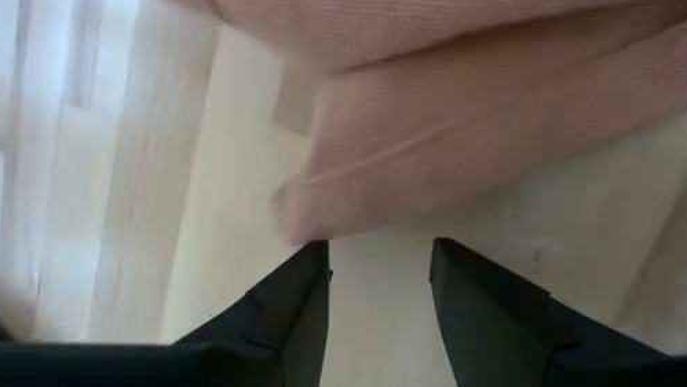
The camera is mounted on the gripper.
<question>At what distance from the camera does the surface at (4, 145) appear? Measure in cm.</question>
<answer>About 21.9cm from the camera.</answer>
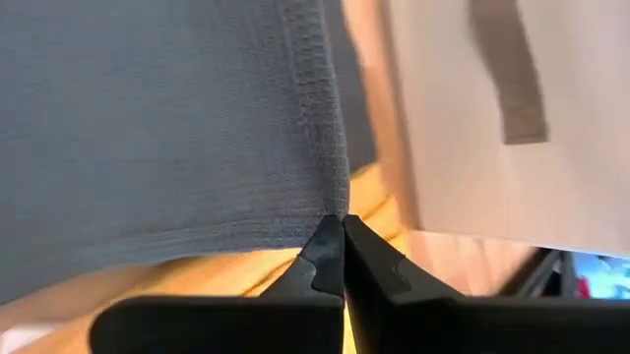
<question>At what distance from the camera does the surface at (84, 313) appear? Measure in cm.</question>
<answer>About 14.7cm from the camera.</answer>
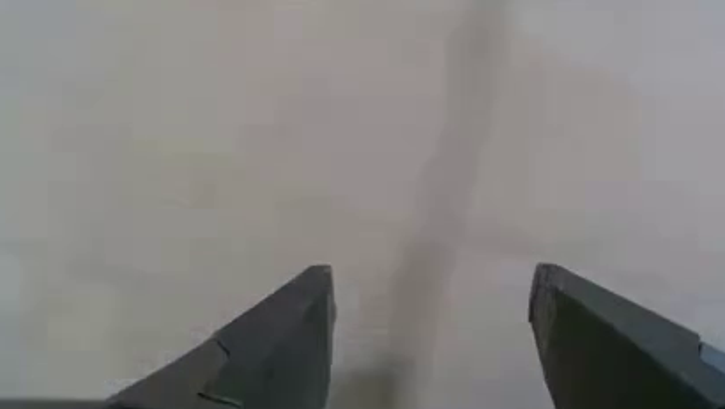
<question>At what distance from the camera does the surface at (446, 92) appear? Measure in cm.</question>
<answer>About 21.7cm from the camera.</answer>
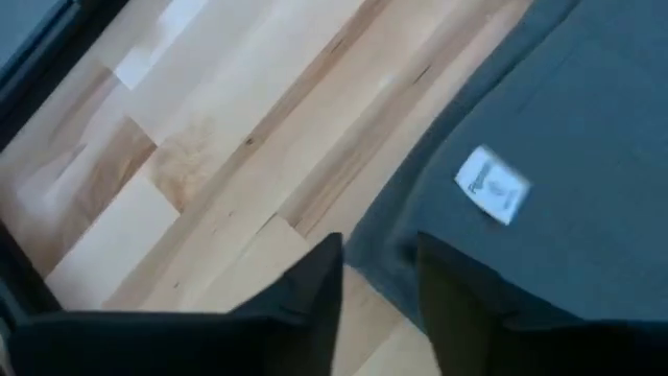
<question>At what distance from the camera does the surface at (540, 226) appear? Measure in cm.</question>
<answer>About 14.9cm from the camera.</answer>
